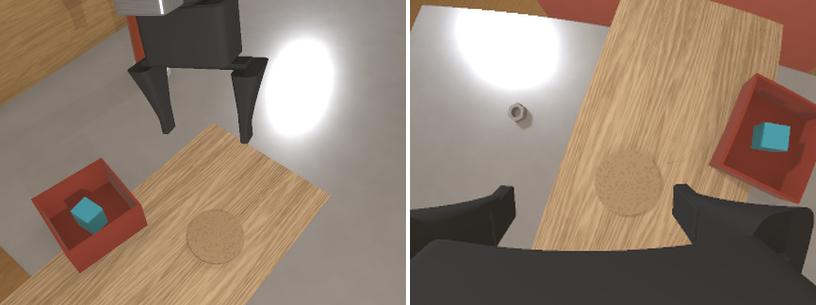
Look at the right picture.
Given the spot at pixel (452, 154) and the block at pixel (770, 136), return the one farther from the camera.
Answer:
spot at pixel (452, 154)
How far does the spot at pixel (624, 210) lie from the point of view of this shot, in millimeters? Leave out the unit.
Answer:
393
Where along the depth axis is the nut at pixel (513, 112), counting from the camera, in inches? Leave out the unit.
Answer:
16.5
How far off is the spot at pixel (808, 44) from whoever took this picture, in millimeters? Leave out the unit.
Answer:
734
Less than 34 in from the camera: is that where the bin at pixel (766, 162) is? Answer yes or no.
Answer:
yes
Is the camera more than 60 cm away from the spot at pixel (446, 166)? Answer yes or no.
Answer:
no
